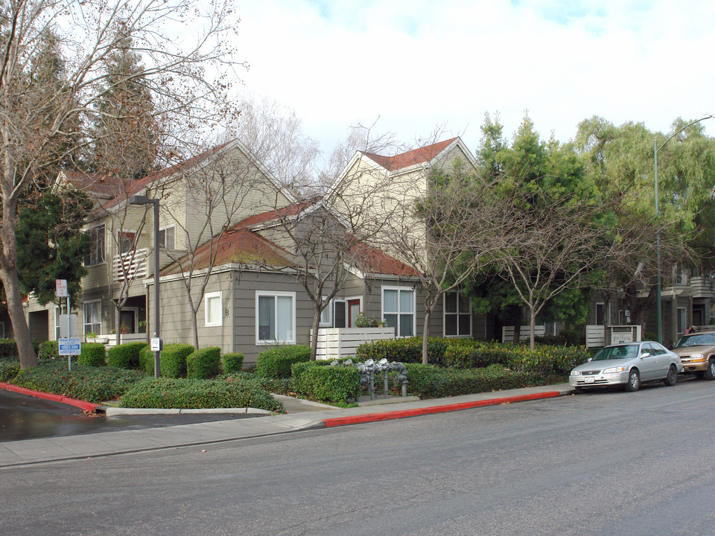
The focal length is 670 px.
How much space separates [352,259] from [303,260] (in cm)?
406

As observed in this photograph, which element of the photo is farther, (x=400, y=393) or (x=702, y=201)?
(x=702, y=201)

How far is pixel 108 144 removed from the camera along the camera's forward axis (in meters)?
16.9

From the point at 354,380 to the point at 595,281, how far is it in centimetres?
1218

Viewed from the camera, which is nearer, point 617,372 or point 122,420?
point 122,420

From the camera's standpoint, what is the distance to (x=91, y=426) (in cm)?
1264

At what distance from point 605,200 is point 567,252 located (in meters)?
8.91

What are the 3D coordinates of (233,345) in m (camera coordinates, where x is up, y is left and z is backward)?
(-2.37, 3.81, -20.47)

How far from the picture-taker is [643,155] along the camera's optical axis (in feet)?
107

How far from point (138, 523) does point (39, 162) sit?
46.7 ft

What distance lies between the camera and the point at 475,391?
18373 millimetres

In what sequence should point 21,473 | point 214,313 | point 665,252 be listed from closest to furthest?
point 21,473 → point 214,313 → point 665,252

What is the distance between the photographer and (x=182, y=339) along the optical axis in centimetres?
2305

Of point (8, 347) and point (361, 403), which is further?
point (8, 347)

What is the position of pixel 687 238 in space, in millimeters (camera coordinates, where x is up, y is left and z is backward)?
(1301, -14545, -30481)

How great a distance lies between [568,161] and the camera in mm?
23714

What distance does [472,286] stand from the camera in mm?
25565

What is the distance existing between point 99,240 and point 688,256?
79.6 feet

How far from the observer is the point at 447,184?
22.7 meters

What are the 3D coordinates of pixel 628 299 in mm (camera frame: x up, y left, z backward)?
(-1637, -14014, -35508)

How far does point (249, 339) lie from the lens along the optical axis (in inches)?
824

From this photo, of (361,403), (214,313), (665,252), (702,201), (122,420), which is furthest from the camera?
(702,201)

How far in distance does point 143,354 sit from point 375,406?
9.41 m
